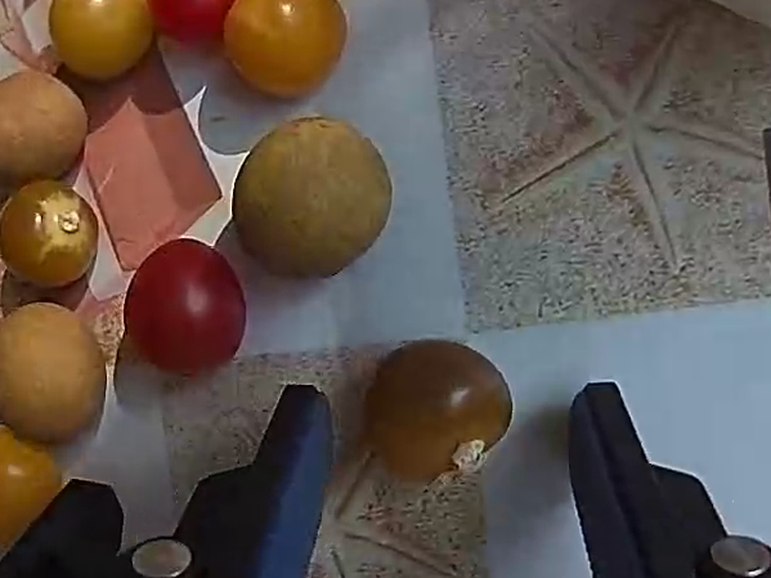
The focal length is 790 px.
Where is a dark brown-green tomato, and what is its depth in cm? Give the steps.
Position in the image: (440, 408)
Endpoints: (386, 465), (479, 354)
Size in the image = √((479 − 386)² + (465 − 354)²) = 145 px
True size ≈ 2.2 cm
Depth = focal length × true size / size in the image = 790 × 2.2 / 145 = 12.0 cm
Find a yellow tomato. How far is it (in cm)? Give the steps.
Position in the image: (283, 30)
Endpoints: (232, 7), (337, 60)
Size in the image = √((337 − 232)² + (60 − 7)²) = 118 px
True size ≈ 2.1 cm
Depth = focal length × true size / size in the image = 790 × 2.1 / 118 = 14.1 cm
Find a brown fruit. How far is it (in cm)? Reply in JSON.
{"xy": [26, 117], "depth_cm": 13.9}
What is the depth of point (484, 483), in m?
0.130
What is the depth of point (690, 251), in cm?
12.7
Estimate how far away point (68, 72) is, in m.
0.160
